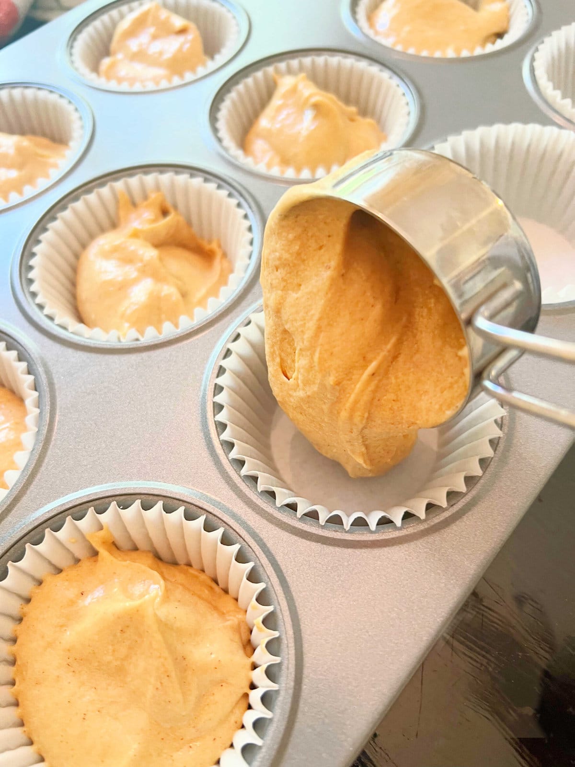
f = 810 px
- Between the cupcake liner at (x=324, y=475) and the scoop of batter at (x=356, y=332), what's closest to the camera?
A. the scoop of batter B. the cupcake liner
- A. the scoop of batter
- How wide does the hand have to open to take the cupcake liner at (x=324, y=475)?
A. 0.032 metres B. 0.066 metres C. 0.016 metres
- B. 0.066 metres
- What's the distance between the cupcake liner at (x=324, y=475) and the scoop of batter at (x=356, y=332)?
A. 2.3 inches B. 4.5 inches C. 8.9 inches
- A. 2.3 inches
